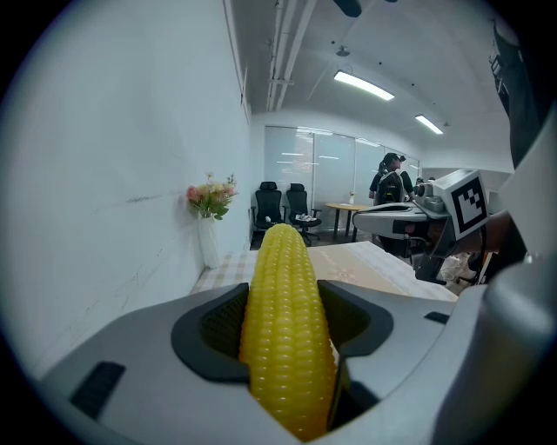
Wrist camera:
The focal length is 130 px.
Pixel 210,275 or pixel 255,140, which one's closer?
Pixel 210,275 is nearer the lens.
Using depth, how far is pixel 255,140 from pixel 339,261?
253.5 cm
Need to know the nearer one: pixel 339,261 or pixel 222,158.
Going with pixel 339,261.
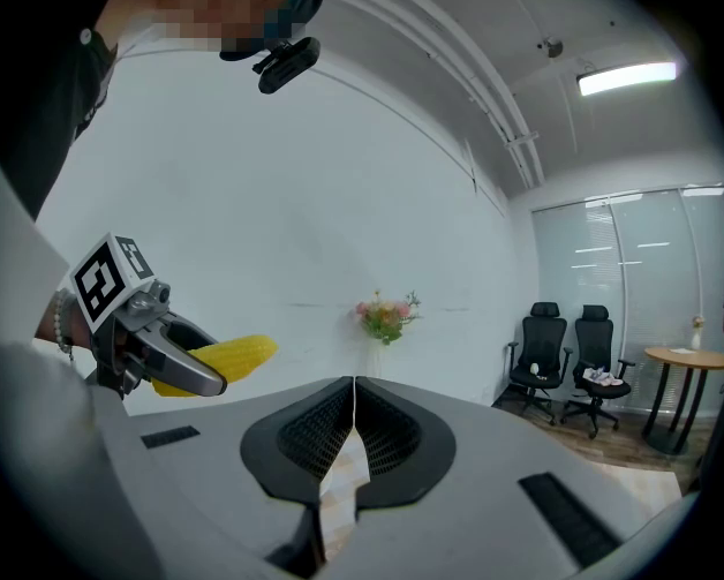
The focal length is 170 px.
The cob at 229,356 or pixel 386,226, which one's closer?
The cob at 229,356 is nearer the lens.
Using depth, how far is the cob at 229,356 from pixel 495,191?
229.2 cm
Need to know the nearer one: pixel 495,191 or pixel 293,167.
Going with pixel 293,167.
